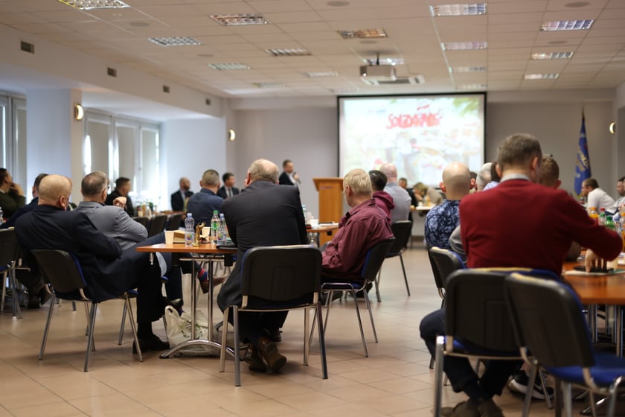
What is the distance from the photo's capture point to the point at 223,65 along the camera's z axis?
1252 cm

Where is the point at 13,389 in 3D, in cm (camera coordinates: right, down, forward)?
(-179, 108, 422)

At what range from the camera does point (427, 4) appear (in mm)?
8195

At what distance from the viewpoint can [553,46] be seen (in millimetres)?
10703

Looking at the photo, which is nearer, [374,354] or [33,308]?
[374,354]

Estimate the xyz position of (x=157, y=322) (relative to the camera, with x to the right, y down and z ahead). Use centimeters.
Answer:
(-141, 103, 640)

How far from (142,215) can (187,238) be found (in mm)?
7609

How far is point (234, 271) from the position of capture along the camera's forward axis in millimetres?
4445

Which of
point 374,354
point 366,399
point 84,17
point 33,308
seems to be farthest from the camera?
point 84,17

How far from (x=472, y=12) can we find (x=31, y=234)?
6.02 m

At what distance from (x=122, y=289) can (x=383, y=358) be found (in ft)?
6.17

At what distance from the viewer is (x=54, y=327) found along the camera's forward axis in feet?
20.2

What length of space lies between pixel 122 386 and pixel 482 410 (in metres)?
2.19

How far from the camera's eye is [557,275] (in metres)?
2.86

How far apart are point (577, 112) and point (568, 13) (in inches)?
352

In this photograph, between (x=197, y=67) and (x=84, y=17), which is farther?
(x=197, y=67)

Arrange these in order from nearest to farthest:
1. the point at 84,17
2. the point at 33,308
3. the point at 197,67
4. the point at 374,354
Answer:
the point at 374,354, the point at 33,308, the point at 84,17, the point at 197,67

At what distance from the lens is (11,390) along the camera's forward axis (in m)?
4.20

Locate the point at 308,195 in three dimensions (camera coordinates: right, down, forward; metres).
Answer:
(-0.11, -0.34, 18.14)

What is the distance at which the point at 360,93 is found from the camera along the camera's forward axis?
16.5m

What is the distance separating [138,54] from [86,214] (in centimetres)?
696

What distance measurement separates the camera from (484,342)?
9.49 ft

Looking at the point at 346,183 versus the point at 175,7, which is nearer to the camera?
the point at 346,183
